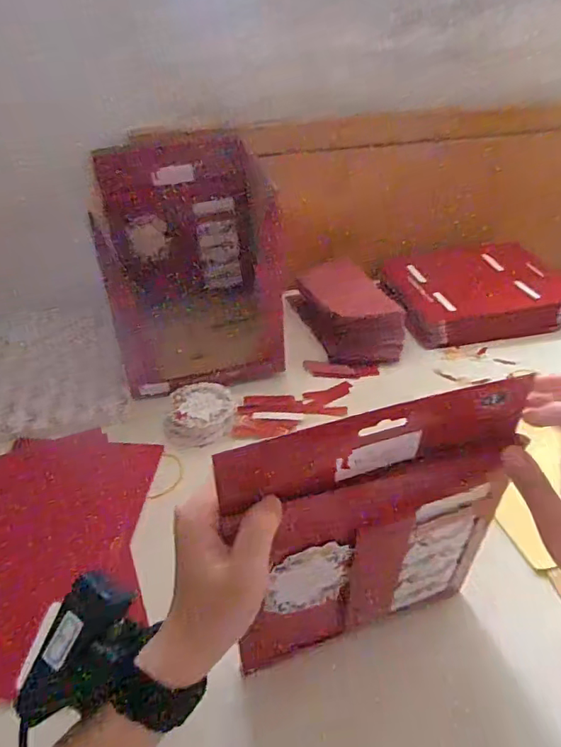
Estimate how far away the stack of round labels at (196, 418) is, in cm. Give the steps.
Edges: (166, 414), (236, 414)
Real size ~ 8.2 cm
Size in the image = 236 - 166 = 70 px
Focal length ~ 510 px
Distance = focal length * real size / size in the image = 510 * 8.2 / 70 = 59.7 cm
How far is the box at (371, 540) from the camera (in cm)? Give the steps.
Edges: (214, 472), (533, 384)
Real size ~ 22.3 cm
Size in the image = sqrt((533 - 214)**2 + (472 - 384)**2) = 331 px
Distance = focal length * real size / size in the image = 510 * 22.3 / 331 = 34.4 cm
